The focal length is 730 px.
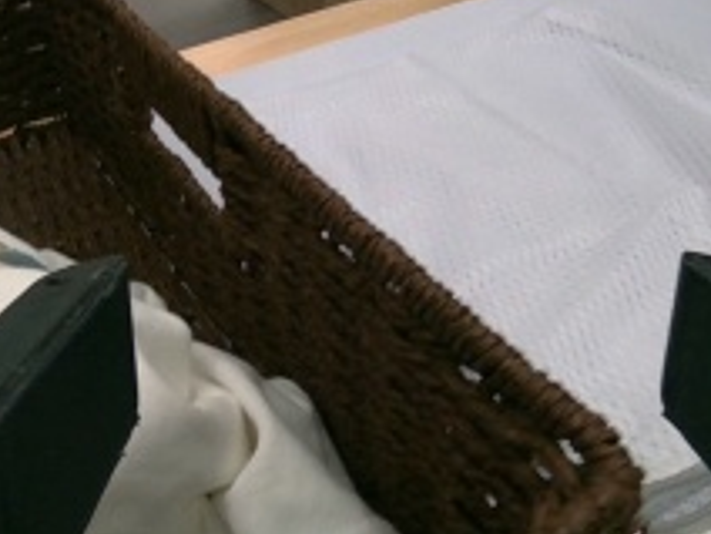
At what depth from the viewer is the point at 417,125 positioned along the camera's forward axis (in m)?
0.413

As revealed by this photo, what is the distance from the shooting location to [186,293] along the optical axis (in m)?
0.299

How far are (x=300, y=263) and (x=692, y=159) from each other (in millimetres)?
276

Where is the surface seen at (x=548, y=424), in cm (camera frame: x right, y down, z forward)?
(3.4, 2.8, 12.9)

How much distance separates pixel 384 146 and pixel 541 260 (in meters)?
0.116

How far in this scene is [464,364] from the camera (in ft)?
0.476

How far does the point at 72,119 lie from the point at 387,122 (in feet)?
0.576

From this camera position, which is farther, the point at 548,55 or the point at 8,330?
the point at 548,55

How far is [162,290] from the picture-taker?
30.4 centimetres

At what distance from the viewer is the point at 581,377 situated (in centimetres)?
27.7

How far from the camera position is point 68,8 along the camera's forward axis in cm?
30.4

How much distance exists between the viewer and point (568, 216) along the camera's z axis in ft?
1.151

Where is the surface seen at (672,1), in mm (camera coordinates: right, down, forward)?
(236, -198, 547)

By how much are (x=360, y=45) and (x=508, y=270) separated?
0.241 m

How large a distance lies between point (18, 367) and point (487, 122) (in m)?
0.374

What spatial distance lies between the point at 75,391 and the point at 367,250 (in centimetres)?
8.9

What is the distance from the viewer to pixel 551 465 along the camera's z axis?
0.131 meters

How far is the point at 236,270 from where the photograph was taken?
0.240 meters

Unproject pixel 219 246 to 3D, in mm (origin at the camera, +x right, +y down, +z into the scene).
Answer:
(-46, -7, 245)

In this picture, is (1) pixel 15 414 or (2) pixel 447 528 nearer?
(1) pixel 15 414

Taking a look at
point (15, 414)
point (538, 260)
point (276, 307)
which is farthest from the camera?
point (538, 260)

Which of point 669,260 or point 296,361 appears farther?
point 669,260

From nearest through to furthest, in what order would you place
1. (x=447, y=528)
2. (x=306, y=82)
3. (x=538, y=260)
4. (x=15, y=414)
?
(x=15, y=414) → (x=447, y=528) → (x=538, y=260) → (x=306, y=82)
